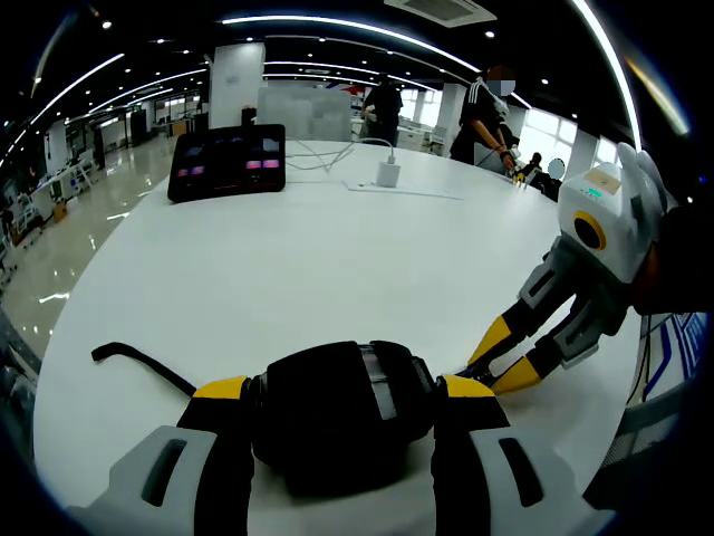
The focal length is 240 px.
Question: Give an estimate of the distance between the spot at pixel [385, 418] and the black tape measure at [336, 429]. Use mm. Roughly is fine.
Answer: My estimate is 17 millimetres.

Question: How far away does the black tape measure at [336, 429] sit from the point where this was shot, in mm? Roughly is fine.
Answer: Estimated at 64 millimetres.

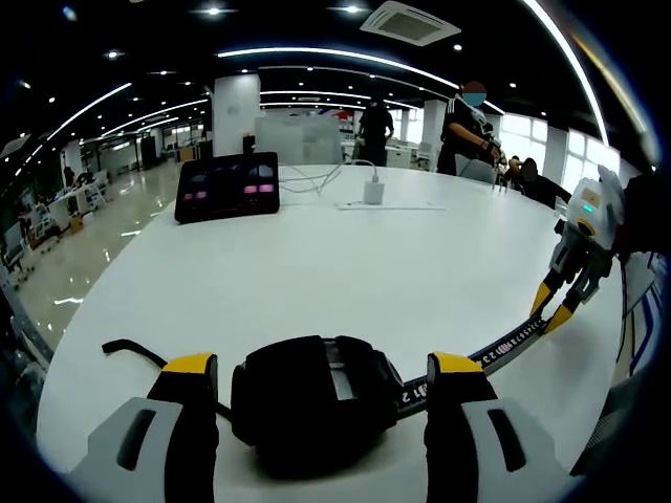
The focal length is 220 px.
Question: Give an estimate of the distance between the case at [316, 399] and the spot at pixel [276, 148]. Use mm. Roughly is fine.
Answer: My estimate is 1098 millimetres.

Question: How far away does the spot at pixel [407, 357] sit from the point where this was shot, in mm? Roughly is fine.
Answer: Estimated at 175 millimetres.

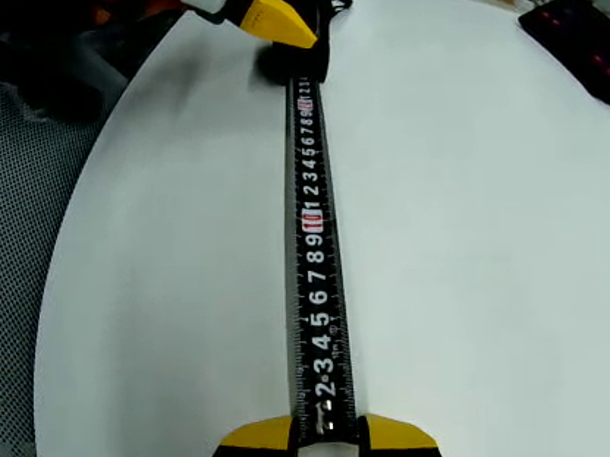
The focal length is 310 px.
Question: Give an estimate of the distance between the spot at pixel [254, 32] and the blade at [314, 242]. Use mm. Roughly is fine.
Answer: My estimate is 160 millimetres.

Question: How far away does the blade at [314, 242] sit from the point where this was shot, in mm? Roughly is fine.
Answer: Estimated at 146 millimetres.

